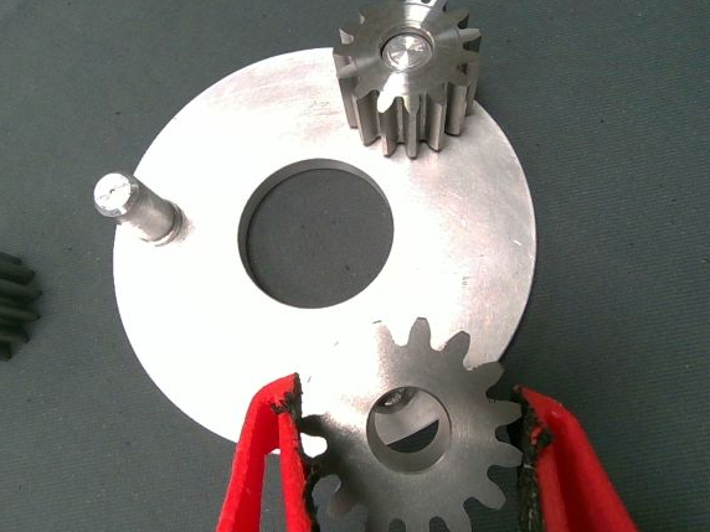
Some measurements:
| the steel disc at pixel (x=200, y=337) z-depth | 146 millimeters |
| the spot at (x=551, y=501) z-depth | 71 millimeters |
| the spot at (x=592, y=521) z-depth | 66 millimeters |
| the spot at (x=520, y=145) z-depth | 157 millimeters |
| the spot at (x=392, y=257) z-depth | 146 millimeters |
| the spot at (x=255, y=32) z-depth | 179 millimeters |
